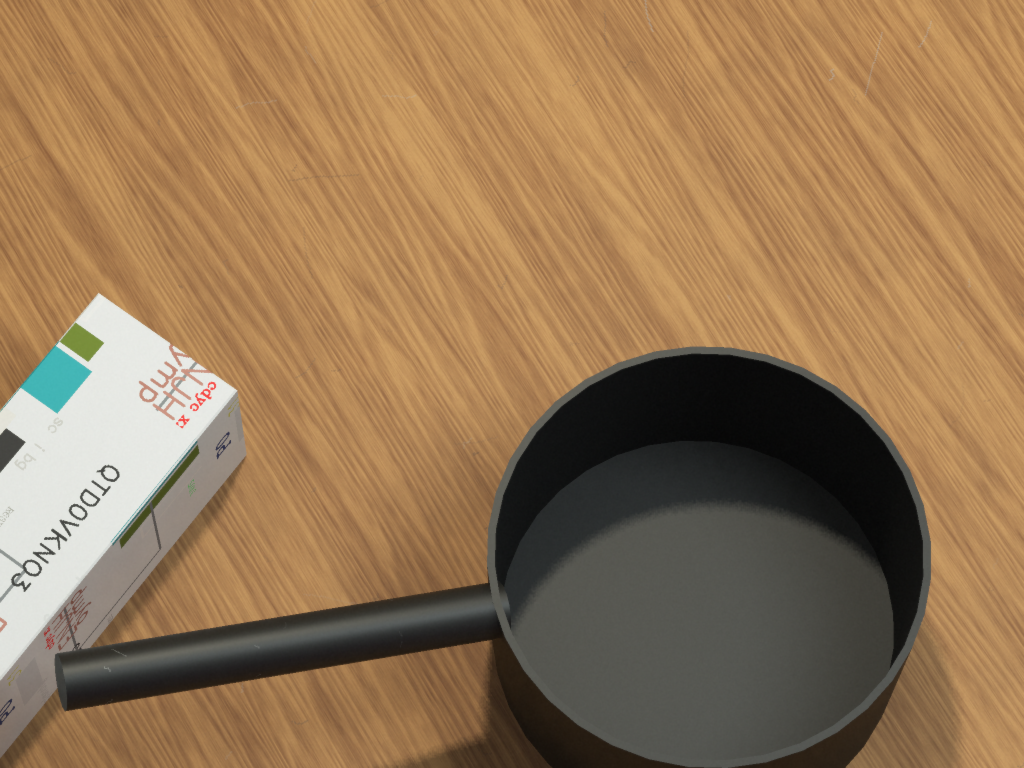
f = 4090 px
Prompt: How far from the camera would you say the pot at (644, 579) is?
Response: Approximately 1.65 meters.

Prompt: So how far away from us is the surface at (170, 424) in this picture?
Response: Depth: 1.60 meters.

Prompt: Find out if the surface at (154, 516) is farther than 3 meters from the camera
(Y/N)
Response: N

Prompt: what is distance of the surface at (378, 497) to the camera
Response: About 1.67 meters.

Prompt: Give the 3D distance separating the surface at (697, 621) and the pot at (644, 579).
Response: Best guess: 0.03 meters.

Prompt: please estimate depth for the surface at (71, 713)
Response: About 1.64 meters.

Prompt: So how far away from us is the surface at (276, 29) in this picture?
Response: Depth: 1.75 meters.

Prompt: Is the surface at (697, 621) less than 2.8 meters out from the lens? (Y/N)
Response: Y

